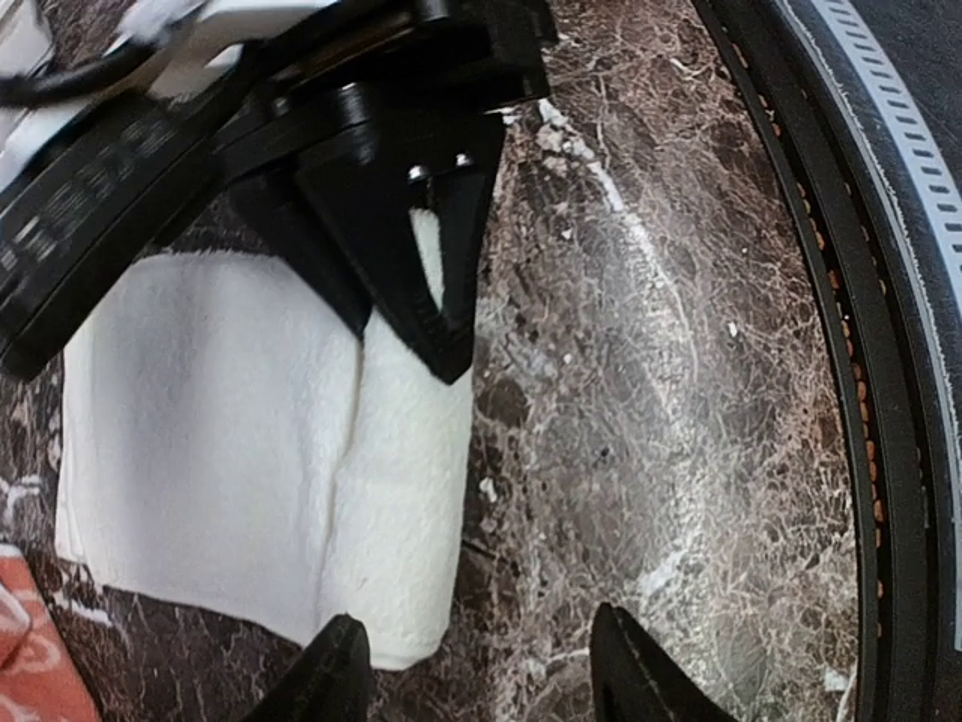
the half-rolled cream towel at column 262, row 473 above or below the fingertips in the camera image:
above
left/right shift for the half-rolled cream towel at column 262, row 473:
left 0.07 m
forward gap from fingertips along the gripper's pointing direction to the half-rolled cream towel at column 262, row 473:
0.07 m
